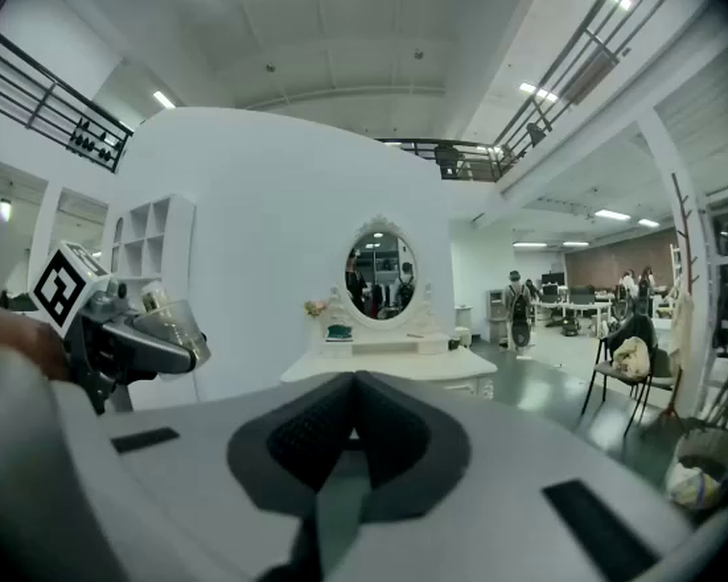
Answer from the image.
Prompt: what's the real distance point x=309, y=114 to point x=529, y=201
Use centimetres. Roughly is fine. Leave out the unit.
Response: 483

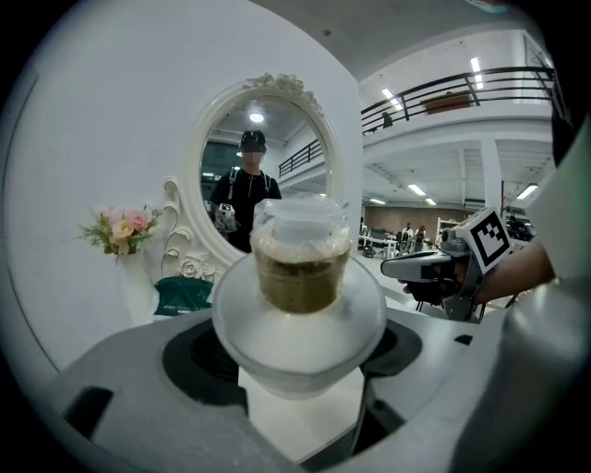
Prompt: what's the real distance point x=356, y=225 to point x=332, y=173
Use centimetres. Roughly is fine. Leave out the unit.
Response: 29

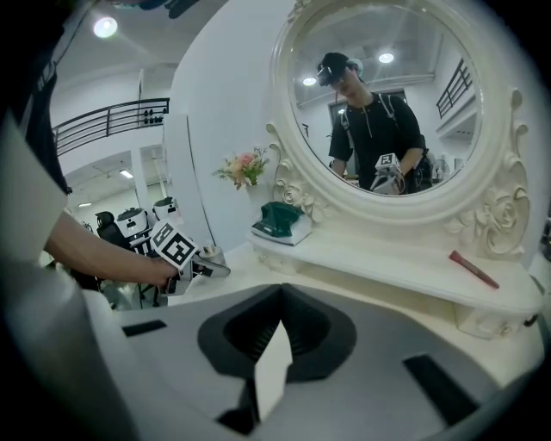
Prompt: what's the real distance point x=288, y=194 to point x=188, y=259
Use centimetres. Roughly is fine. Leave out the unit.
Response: 30

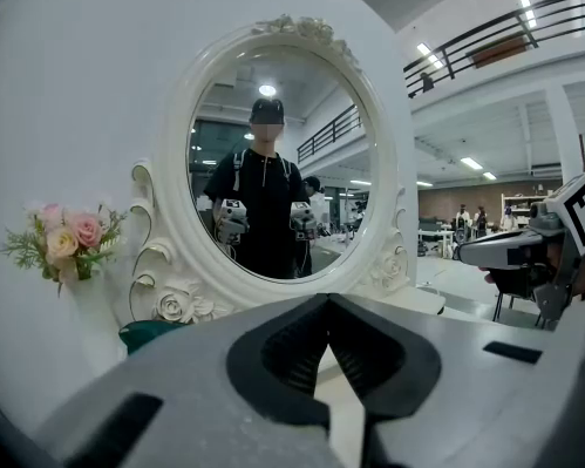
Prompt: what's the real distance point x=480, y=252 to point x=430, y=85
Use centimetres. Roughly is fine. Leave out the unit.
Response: 359

